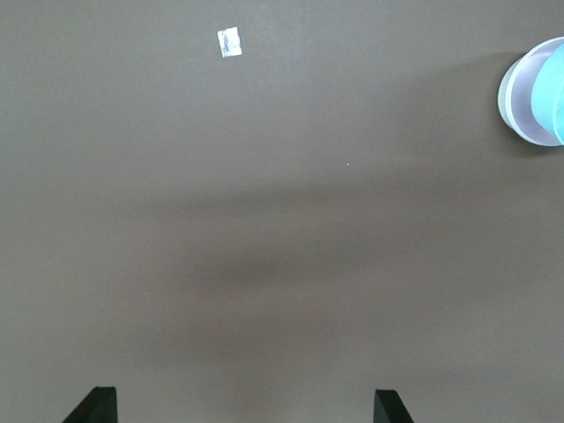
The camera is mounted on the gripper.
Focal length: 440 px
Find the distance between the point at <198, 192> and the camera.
57.4 centimeters
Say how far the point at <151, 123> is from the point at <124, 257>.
18.7 centimeters
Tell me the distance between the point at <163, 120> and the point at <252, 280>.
24.3 centimeters
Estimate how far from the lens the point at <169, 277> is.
60.3 centimeters
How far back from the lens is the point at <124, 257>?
59.5 centimeters
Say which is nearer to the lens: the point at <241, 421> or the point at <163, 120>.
the point at <163, 120>
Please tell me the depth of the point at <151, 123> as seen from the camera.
55.1 centimeters
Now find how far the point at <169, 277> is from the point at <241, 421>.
26.2 centimeters
